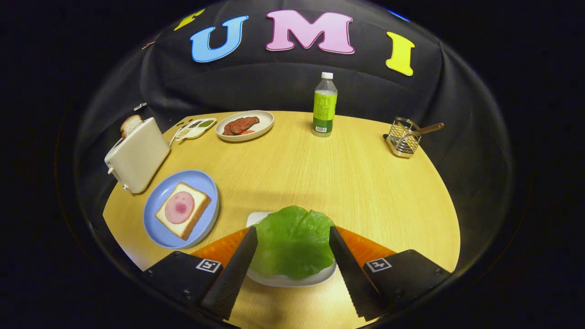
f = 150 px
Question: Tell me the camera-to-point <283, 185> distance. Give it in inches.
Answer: 11.4 inches

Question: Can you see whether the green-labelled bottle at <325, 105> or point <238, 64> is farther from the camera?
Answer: point <238, 64>

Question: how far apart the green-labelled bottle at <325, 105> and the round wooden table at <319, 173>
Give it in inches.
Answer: 7.9 inches

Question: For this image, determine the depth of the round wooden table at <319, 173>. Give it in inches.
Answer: 12.3 inches

